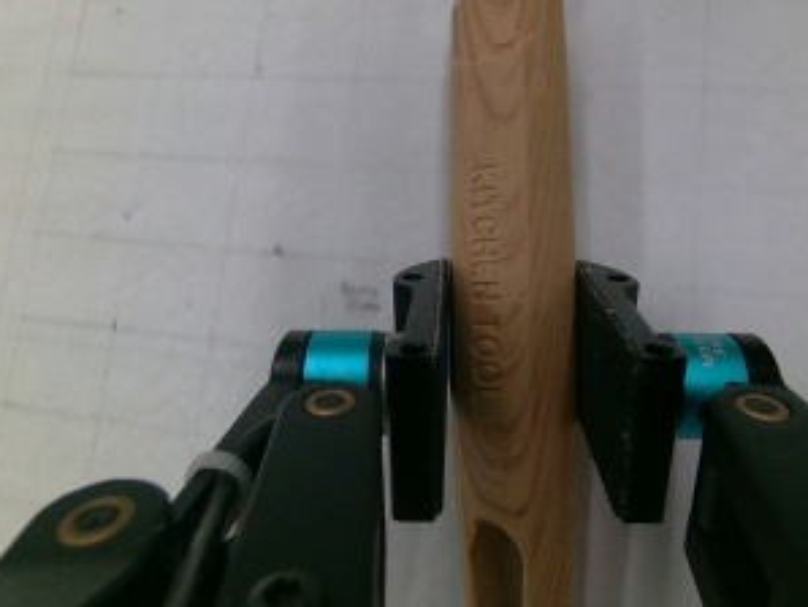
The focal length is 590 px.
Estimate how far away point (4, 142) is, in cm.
14.0
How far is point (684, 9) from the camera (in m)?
0.119
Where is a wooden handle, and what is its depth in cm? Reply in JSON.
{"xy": [513, 261], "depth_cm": 8.6}
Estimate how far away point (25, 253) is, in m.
0.135
